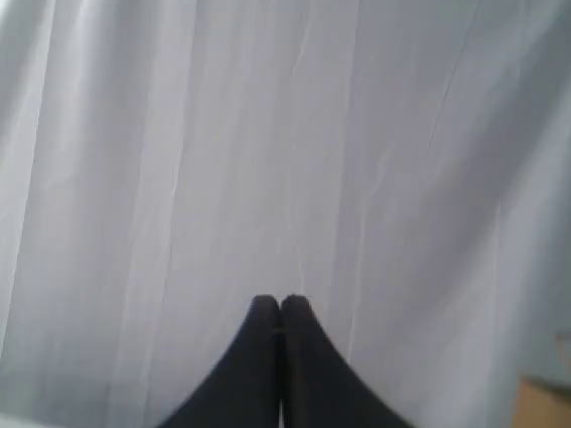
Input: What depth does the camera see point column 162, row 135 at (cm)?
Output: 76.3 cm
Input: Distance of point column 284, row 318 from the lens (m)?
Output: 0.102 m
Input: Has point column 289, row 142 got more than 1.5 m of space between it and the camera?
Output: no
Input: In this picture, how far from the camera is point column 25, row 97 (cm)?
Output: 76.8 cm
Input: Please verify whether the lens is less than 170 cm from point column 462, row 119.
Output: yes
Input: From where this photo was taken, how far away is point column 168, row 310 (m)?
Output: 0.785 m
